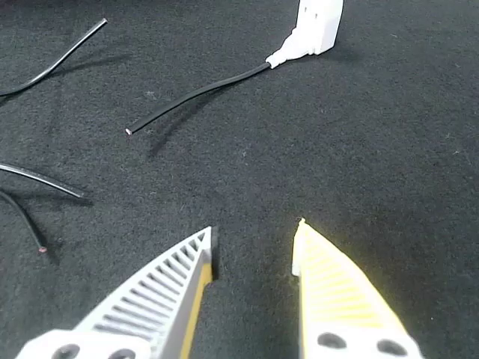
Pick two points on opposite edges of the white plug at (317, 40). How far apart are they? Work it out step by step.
Physical size: about 3.3 cm
Edge pixels: (295, 27), (330, 48)
Size in the image = sqrt((330 - 295)^2 + (48 - 27)^2) = 41 px
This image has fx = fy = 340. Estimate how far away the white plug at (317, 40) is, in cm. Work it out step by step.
Depth = focal length * physical size / size in the image = 340 * 3.3 / 41 = 27.4 cm
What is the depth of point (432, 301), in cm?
17.6
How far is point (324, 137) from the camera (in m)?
0.233
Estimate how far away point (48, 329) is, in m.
0.170
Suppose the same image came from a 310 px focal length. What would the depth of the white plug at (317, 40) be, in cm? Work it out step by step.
Depth = focal length * physical size / size in the image = 310 * 3.3 / 41 = 25.0 cm
